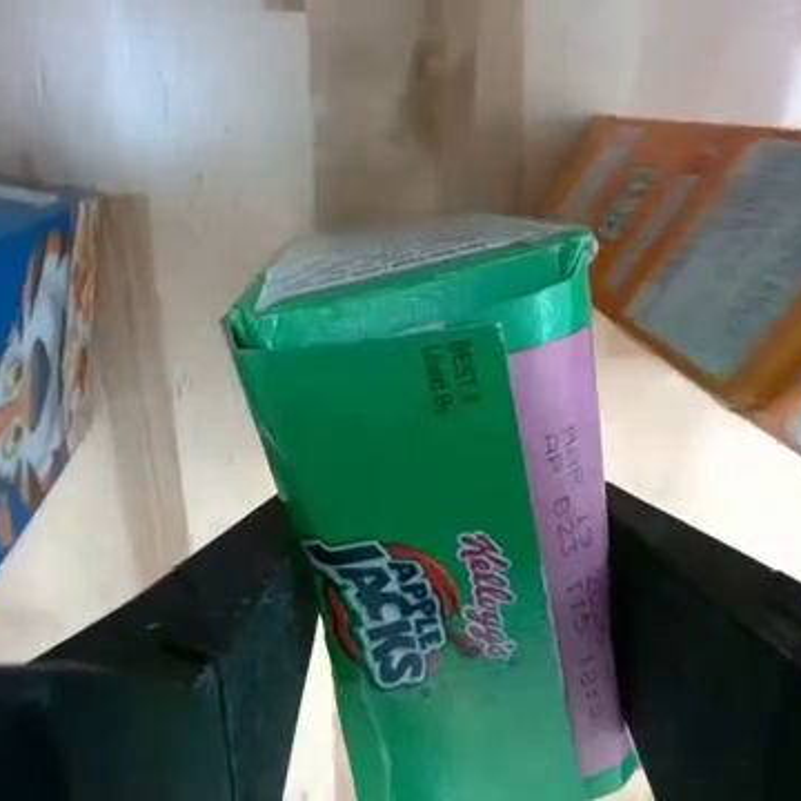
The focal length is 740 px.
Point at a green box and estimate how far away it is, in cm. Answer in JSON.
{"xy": [437, 512], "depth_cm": 8.5}
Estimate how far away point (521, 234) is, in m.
0.09
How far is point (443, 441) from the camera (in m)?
0.08
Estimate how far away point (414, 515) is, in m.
0.09
